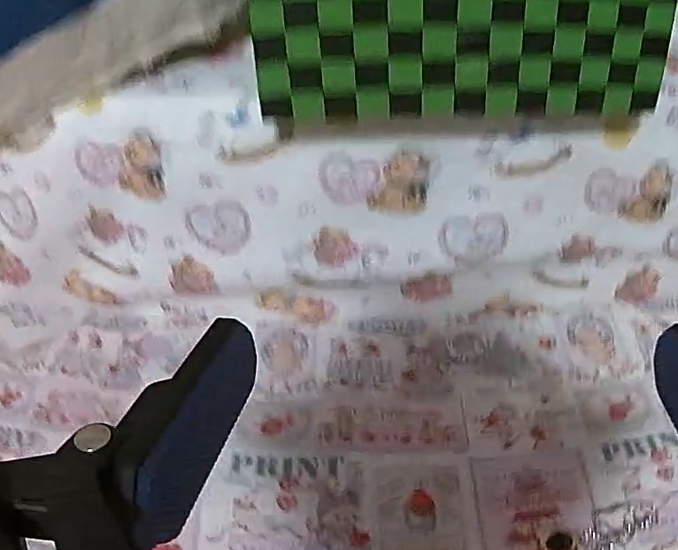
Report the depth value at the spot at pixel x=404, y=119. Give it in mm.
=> Roughly 234 millimetres from the viewpoint.
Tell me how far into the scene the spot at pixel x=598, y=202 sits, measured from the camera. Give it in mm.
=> That's 256 millimetres.
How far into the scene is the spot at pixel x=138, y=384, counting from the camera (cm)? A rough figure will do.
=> It's about 29 centimetres away.
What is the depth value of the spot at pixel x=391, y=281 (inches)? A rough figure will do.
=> I'd say 12 inches.
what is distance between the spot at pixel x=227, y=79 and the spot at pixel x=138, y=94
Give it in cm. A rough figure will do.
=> approx 5 centimetres
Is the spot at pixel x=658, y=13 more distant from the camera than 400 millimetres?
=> no
